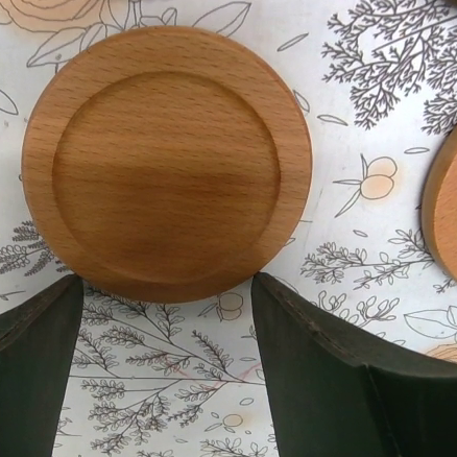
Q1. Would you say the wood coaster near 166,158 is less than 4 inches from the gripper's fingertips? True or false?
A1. True

